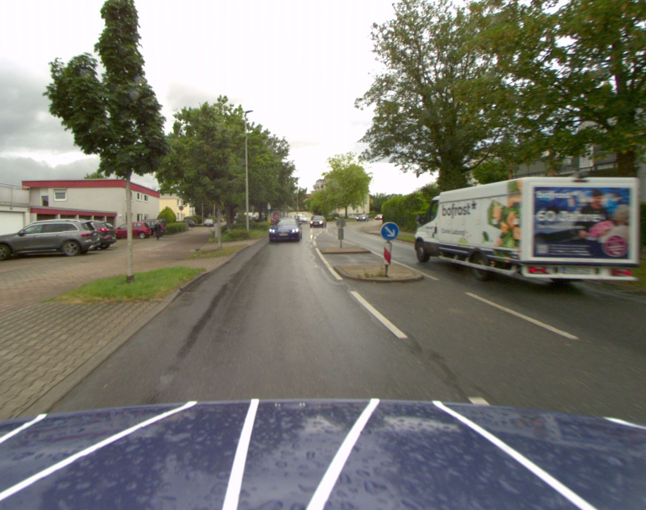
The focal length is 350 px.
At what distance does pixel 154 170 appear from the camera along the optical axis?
25.5 feet

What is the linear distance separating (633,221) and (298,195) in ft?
164

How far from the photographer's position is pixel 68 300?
654cm

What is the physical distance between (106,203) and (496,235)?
117 feet

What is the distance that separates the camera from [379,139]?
18522 millimetres

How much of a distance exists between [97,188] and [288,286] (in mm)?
32678

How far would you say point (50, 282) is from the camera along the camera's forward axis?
27.4ft

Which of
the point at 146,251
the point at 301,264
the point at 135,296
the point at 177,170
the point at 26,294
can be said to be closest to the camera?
the point at 135,296

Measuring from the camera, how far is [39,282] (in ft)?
27.4

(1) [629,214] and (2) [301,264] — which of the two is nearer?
(1) [629,214]

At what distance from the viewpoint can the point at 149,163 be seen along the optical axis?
290 inches

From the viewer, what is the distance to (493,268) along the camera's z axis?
334 inches

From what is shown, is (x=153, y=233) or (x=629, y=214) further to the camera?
(x=153, y=233)

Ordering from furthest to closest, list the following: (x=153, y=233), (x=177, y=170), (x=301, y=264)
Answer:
1. (x=153, y=233)
2. (x=177, y=170)
3. (x=301, y=264)

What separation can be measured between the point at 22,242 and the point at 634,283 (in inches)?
738

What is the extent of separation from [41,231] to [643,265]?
18499 millimetres

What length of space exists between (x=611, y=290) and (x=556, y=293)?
1422mm

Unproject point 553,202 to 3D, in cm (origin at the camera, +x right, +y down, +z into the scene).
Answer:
(372, -93, 676)

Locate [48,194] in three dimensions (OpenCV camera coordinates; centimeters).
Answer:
(-2937, -628, 3260)

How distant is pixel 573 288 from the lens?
661 cm

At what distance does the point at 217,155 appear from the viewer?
1463 cm

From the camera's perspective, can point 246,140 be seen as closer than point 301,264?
No

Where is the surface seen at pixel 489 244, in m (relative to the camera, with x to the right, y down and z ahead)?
(3.46, -0.28, 8.59)
